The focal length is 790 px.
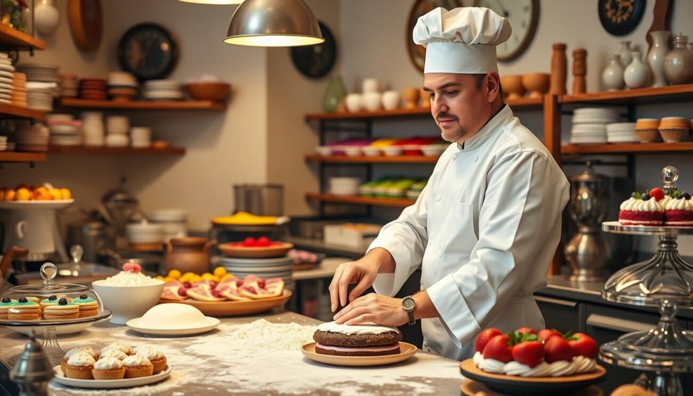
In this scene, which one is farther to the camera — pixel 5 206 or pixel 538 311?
pixel 5 206

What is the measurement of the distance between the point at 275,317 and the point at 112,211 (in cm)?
299

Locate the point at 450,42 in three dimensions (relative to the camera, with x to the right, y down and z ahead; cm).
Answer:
(32, -49, 249)

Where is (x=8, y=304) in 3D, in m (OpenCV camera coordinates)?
(-0.98, 0.31, 2.30)

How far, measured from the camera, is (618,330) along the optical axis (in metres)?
3.37

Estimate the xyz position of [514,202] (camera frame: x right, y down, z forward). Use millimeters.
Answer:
(480, 12, 2270)

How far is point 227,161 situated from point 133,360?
3996 mm

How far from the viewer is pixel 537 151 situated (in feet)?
7.69

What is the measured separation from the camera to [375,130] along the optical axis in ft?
19.9

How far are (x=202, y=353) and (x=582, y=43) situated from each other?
310 cm

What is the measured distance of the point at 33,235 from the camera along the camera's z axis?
3980mm

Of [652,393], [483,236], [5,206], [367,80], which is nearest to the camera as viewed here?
[652,393]

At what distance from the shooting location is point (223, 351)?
7.38 ft

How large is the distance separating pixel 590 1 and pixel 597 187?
116 centimetres

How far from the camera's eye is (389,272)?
2.69m

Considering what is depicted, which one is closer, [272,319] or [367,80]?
[272,319]

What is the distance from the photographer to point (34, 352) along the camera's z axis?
65.4 inches

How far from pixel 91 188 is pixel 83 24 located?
1125mm

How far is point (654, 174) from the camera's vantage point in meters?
4.11

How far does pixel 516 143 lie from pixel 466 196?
9.1 inches

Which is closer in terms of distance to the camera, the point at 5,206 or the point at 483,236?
the point at 483,236

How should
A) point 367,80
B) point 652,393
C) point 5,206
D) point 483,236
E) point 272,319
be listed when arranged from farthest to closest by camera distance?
point 367,80 > point 5,206 > point 272,319 > point 483,236 > point 652,393

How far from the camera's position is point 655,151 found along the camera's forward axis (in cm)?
368
